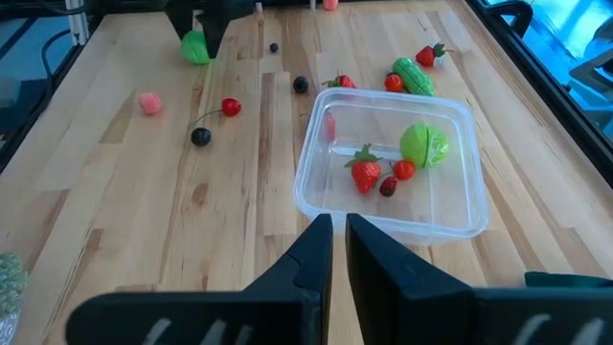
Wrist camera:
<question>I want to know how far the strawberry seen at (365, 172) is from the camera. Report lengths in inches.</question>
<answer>13.1 inches</answer>
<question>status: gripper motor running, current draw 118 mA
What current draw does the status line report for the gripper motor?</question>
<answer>The gripper motor is drawing 118 mA.</answer>
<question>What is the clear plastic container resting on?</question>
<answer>The clear container is resting on the wooden tabletop.</answer>
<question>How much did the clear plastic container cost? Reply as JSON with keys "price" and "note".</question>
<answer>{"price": null, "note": "can't tell the price from a photo"}</answer>
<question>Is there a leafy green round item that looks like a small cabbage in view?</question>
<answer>Yes, there is.</answer>
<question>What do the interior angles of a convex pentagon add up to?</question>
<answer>They add up to 540 degrees.</answer>
